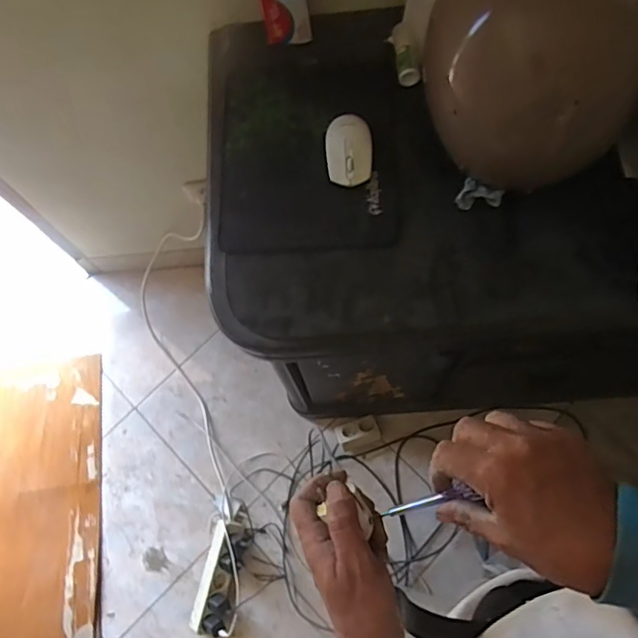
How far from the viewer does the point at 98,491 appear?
1421 millimetres

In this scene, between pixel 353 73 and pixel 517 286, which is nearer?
pixel 517 286

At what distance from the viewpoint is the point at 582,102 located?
23.10 inches

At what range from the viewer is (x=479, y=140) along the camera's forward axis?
63.1cm

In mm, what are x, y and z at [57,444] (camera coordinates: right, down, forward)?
(-690, 331, 1450)

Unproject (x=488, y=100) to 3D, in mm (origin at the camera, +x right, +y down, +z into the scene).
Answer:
(186, -241, 604)

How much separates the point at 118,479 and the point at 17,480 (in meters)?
0.261

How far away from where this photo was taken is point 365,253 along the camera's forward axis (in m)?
0.686

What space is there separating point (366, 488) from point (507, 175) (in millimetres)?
939

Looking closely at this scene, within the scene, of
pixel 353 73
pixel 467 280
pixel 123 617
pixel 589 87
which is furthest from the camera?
pixel 123 617

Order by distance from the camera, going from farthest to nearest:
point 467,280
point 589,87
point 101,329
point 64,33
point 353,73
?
point 101,329
point 64,33
point 353,73
point 467,280
point 589,87

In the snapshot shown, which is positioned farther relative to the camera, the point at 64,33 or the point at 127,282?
the point at 127,282

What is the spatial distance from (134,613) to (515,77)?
1.381 meters

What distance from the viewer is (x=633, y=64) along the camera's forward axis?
22.03 inches

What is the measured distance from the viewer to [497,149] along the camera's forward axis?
632 mm

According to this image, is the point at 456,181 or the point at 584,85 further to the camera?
the point at 456,181

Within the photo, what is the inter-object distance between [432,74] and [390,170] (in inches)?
4.96

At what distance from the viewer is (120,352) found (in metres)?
1.534

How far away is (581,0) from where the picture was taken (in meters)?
0.537

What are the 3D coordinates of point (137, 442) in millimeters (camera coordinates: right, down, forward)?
(-480, 326, 1457)

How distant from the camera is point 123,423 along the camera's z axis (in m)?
1.465

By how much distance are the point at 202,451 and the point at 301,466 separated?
0.856 feet

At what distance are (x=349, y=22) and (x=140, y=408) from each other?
108.6 centimetres
